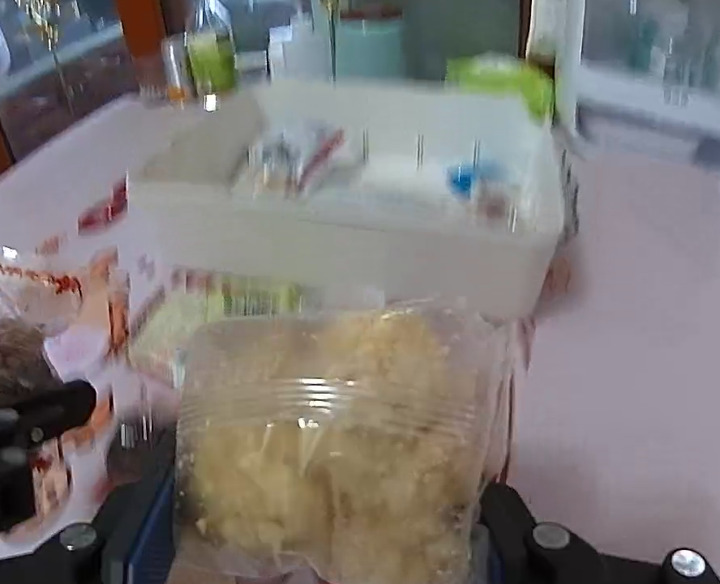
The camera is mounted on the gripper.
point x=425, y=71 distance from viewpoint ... 73.3 centimeters
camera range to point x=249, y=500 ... 9.3 centimeters
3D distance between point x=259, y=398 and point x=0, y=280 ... 12.8 centimeters
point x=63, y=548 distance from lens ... 6.4 centimeters
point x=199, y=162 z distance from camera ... 43.3 centimeters
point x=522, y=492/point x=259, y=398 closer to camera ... point x=259, y=398
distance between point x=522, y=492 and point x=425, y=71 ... 67.2 centimeters
